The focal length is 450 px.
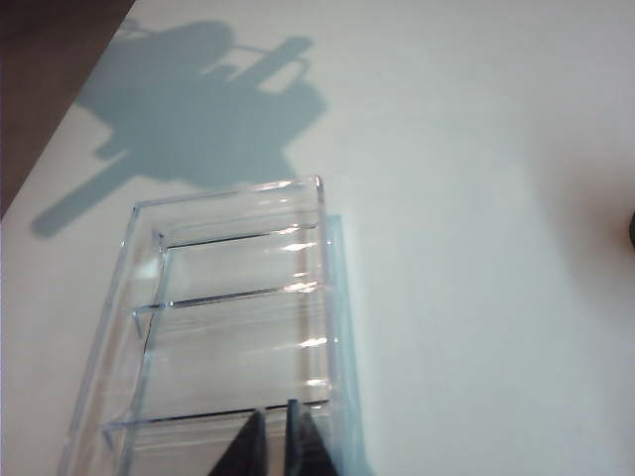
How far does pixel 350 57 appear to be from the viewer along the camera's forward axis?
0.266 metres

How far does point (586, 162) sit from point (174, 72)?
0.780 ft

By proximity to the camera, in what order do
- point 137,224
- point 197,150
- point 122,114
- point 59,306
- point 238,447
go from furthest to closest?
point 122,114
point 197,150
point 137,224
point 59,306
point 238,447

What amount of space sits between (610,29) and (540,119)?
0.288 ft

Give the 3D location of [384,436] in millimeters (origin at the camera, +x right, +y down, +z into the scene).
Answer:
(18, 59, 133)

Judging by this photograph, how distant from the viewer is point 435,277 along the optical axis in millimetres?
164

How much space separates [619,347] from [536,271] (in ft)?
0.112

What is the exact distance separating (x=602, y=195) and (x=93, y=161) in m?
0.241

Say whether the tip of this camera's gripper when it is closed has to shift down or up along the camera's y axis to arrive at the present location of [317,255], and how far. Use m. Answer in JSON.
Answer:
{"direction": "up", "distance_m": 0.030}

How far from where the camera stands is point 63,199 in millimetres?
225

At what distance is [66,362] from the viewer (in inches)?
6.52

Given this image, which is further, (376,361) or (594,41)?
(594,41)

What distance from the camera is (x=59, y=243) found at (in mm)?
206

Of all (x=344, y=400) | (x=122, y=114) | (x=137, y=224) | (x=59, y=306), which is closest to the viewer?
(x=344, y=400)

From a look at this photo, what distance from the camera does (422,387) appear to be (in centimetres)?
14.1

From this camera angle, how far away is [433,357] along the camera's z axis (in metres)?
0.146

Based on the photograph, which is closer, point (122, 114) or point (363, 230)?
point (363, 230)

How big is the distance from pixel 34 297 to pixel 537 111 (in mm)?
236

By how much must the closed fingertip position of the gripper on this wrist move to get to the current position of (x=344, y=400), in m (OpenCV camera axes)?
(0.016, 0.014, 0.046)

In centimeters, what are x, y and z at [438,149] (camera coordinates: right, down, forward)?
(5.2, -4.0, 20.6)

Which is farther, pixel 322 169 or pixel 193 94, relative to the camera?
pixel 193 94

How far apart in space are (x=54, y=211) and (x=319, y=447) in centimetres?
19.6

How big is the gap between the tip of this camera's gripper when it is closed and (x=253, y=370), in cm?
5.9

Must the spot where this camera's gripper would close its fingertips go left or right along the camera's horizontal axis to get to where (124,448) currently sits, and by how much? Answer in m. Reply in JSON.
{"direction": "left", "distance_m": 0.054}

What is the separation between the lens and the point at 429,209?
18.5 cm

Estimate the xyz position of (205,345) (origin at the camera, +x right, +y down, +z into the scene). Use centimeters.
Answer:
(-4.2, 3.9, 16.1)

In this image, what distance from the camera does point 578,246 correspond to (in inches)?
6.41
